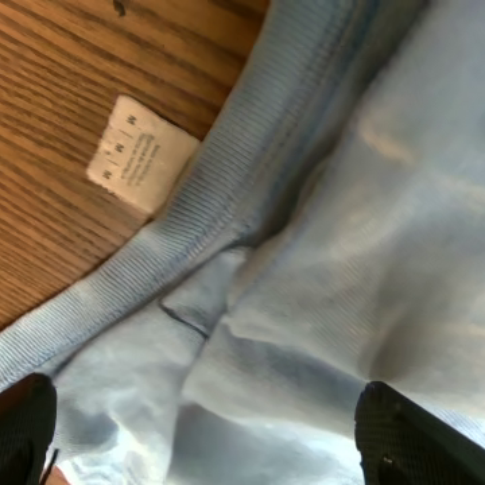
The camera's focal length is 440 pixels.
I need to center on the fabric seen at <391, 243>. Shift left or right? right
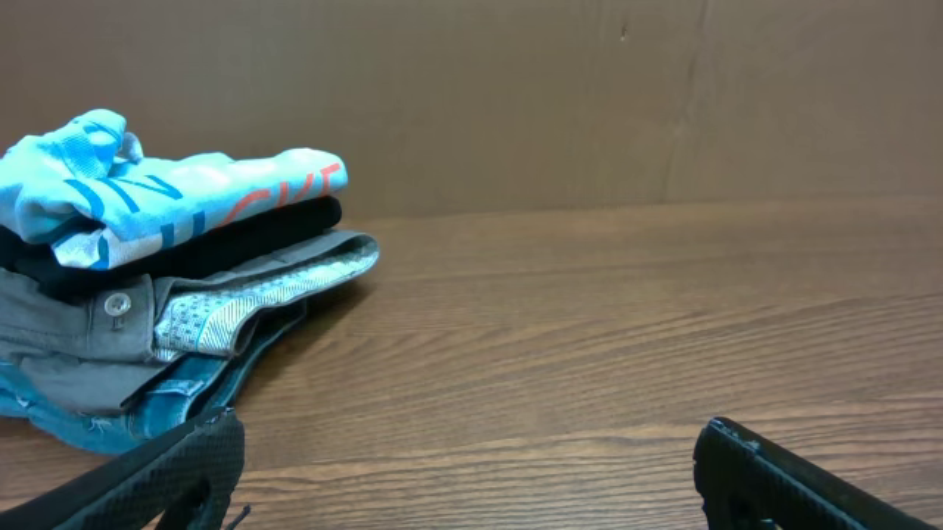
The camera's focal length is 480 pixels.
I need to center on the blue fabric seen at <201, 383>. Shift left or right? left
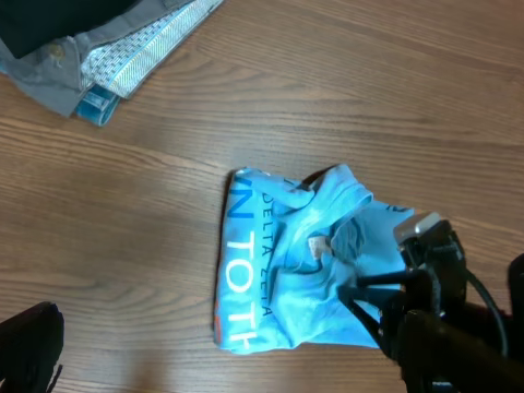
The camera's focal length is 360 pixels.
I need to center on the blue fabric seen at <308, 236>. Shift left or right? right
